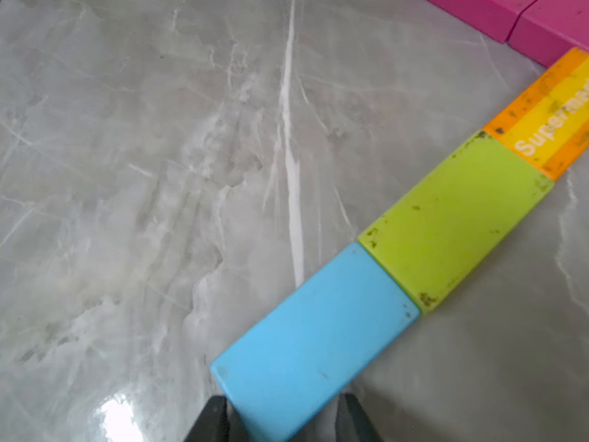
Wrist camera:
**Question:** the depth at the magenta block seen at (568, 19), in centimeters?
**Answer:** That's 13.5 cm.

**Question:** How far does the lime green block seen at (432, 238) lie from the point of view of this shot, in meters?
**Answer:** Close to 0.103 m.

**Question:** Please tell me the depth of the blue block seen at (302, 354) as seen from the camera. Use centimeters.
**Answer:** It's about 9.4 cm away.

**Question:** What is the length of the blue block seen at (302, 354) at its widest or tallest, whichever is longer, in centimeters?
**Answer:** Estimated 5.7 cm.

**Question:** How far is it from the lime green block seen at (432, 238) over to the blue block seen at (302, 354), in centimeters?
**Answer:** Looks like 5.2 cm.

